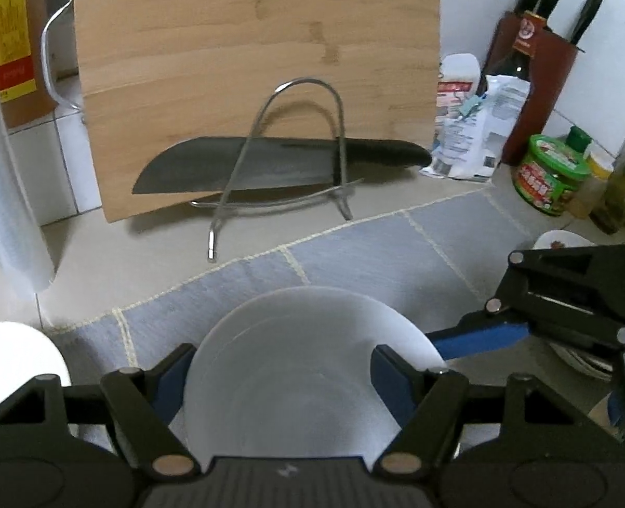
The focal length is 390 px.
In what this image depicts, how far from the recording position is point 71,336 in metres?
0.244

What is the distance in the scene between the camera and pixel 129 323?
26.4 cm

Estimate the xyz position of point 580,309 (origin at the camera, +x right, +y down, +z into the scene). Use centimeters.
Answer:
(10.9, 2.2, 12.8)

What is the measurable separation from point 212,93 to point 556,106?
574 millimetres

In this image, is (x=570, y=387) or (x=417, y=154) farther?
(x=417, y=154)

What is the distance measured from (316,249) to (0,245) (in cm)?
26.9

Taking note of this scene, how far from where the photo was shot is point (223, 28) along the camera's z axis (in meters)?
0.242

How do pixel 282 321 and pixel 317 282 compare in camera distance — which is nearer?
pixel 282 321

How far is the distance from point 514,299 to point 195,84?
0.243 meters

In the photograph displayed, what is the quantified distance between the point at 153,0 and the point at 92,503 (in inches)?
10.83

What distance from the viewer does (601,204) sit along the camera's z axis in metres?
0.498

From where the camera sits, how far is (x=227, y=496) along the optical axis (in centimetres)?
4.7

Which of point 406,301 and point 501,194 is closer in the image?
point 406,301

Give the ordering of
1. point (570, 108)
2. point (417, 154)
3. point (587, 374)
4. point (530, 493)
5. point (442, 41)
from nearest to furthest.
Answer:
point (530, 493)
point (587, 374)
point (417, 154)
point (442, 41)
point (570, 108)

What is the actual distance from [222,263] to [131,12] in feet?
0.700

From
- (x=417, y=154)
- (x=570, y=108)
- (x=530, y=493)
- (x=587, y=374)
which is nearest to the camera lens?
(x=530, y=493)

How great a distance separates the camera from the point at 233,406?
14.4cm

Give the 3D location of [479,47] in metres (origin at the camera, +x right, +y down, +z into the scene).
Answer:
(0.265, -0.319, 0.499)

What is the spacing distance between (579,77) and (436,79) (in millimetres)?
324

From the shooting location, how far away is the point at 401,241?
381mm

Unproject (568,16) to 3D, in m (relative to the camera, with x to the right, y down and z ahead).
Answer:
(0.410, -0.368, 0.418)

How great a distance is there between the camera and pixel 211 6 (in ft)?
0.750

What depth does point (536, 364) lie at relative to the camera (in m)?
0.302
